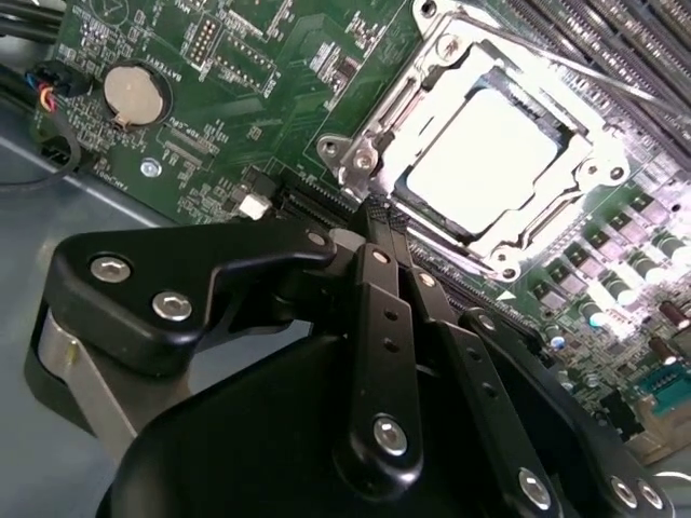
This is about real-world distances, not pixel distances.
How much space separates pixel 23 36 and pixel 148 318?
147 mm

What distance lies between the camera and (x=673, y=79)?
142 millimetres

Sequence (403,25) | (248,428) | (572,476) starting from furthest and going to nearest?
1. (403,25)
2. (572,476)
3. (248,428)

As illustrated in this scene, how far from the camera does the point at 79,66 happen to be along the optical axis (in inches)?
5.80

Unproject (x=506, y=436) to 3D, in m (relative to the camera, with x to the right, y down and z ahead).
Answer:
(0.028, 0.030, 0.072)

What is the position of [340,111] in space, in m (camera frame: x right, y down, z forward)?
(-0.001, -0.052, 0.153)

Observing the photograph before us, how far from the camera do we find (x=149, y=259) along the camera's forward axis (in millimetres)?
79

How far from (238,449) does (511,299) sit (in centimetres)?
16.2

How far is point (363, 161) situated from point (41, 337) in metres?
0.112

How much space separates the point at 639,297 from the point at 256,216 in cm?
17.1

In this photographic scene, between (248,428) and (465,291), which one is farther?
(465,291)

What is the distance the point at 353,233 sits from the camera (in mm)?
140

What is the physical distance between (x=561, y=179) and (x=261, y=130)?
112mm

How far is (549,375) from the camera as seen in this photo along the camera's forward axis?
0.106m

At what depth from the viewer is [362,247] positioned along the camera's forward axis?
121 mm

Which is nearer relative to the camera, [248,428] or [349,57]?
[248,428]

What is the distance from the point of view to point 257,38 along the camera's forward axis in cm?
14.2

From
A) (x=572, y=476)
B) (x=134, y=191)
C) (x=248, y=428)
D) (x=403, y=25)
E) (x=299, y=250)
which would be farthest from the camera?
(x=134, y=191)

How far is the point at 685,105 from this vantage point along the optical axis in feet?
0.482

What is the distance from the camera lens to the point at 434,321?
0.102m

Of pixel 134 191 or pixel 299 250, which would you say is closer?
pixel 299 250

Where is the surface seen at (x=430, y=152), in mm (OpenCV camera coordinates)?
(31, -37, 152)
